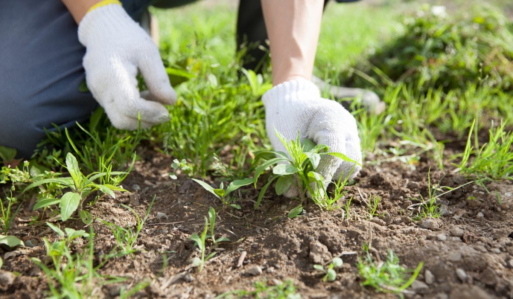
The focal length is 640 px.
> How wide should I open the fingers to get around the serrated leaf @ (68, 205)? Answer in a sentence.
A grasp on the serrated leaf @ (68, 205) requires a jaw opening of about 0.7 inches.
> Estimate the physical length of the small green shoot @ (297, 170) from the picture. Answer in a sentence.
Physically, the small green shoot @ (297, 170) is about 4.6 inches in length.
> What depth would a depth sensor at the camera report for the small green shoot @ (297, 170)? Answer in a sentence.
Seen from the camera, the small green shoot @ (297, 170) lies at a depth of 27.6 inches.
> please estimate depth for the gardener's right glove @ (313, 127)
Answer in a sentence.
The picture puts the gardener's right glove @ (313, 127) at a depth of 29.7 inches.
